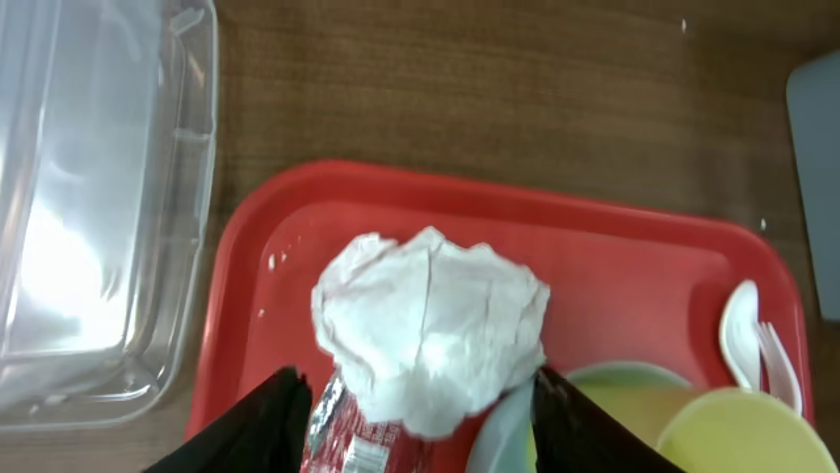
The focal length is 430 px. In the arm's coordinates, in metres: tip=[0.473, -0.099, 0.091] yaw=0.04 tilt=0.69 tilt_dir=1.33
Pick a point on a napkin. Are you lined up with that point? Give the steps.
Napkin: pixel (427, 327)
Where the gripper would land, going straight down: (378, 362)
Error right in the picture: about 0.018 m
Error up in the picture: about 0.013 m
Picture right, in the arm's axes = (cos(yaw), sin(yaw)) = (cos(0.04), sin(0.04)) = (0.999, 0.040)
Picture up, in the arm's axes = (-sin(yaw), cos(yaw)) = (-0.040, 0.999)
Move = error right * picture right + error up * picture up = 0.018 * (0.999, 0.040) + 0.013 * (-0.040, 0.999) = (0.017, 0.014) m
New position = tip + move = (0.473, -0.099) + (0.017, 0.014) = (0.490, -0.085) m
Distance to move = sqrt(0.017^2 + 0.014^2) = 0.022 m
Lined up (within 0.02 m)? 0.022 >= 0.02, so no
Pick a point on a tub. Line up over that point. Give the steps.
Tub: pixel (79, 237)
Where the gripper would land, going straight down: (378, 362)
Error right in the picture: about -0.119 m
Error up in the picture: about 0.047 m
Picture right, in the arm's axes = (cos(yaw), sin(yaw)) = (cos(0.04), sin(0.04)) = (0.999, 0.040)
Picture up, in the arm's axes = (-sin(yaw), cos(yaw)) = (-0.040, 0.999)
Move = error right * picture right + error up * picture up = -0.119 * (0.999, 0.040) + 0.047 * (-0.040, 0.999) = (-0.121, 0.042) m
New position = tip + move = (0.473, -0.099) + (-0.121, 0.042) = (0.352, -0.057) m
Distance to move = sqrt((-0.121)^2 + 0.042^2) = 0.128 m
Already lined up (within 0.02 m)? 0.128 >= 0.02, so no
